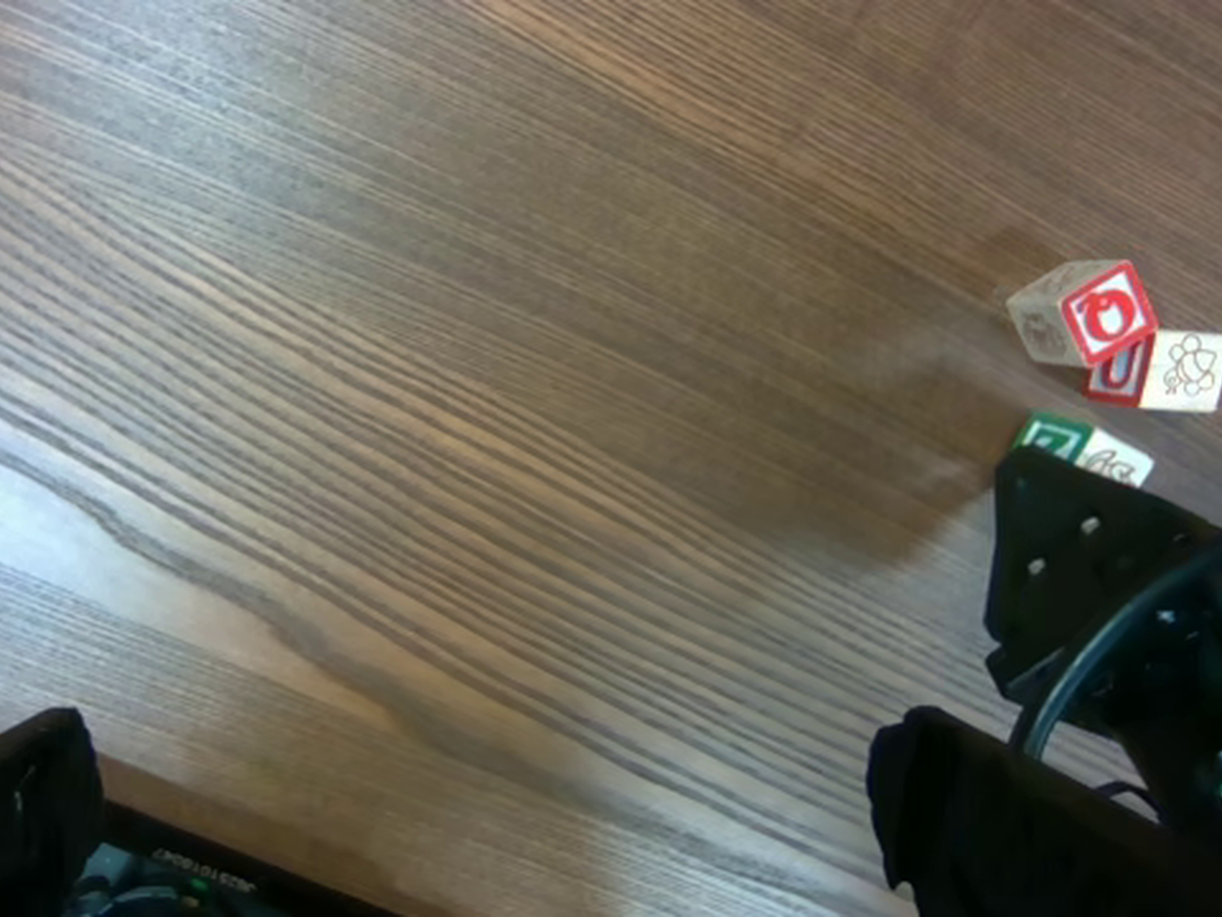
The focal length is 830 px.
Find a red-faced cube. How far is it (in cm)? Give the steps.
Location: (1083, 314)
Endpoints: (1060, 265), (1104, 360)
Apparent span = sqrt((1104 - 1060)^2 + (360 - 265)^2) = 105 px
Actual span ≈ 4.0 cm
Depth = focal length * actual span / apparent span = 830 * 4.0 / 105 = 31.6 cm
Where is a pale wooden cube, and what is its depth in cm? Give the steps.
Location: (1167, 373)
Endpoints: (1156, 409), (1162, 333)
Apparent span = sqrt((1162 - 1156)^2 + (409 - 333)^2) = 76 px
Actual span ≈ 2.8 cm
Depth = focal length * actual span / apparent span = 830 * 2.8 / 76 = 30.6 cm
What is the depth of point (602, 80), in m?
0.306
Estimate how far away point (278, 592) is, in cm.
34.0
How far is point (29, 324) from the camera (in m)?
0.314
